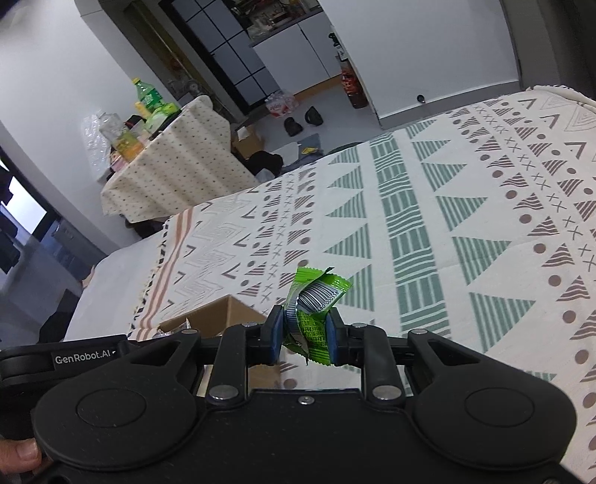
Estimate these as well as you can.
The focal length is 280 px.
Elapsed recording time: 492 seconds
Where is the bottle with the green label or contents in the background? It is on the small table covered with a light, dotted cloth.
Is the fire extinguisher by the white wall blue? No, it's red.
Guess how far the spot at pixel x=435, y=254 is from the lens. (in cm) 31.7 cm
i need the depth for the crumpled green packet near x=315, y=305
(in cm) 13.3 cm
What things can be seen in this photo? Gripper, packet, cardboard box, patterned cloth, small table, bottles, fire extinguisher, shoes, hand
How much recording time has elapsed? 492 seconds
